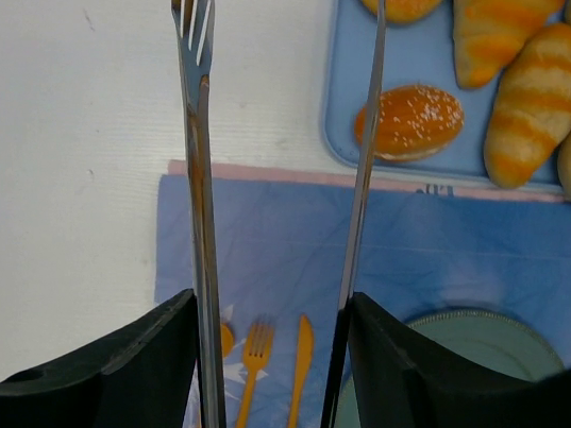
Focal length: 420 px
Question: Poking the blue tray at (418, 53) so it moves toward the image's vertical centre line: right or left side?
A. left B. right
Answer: B

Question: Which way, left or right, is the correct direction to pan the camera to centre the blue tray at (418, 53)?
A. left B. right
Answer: B

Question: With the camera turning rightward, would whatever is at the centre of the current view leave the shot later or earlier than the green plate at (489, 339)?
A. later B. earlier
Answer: B

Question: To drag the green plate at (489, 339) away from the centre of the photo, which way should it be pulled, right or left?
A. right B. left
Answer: A

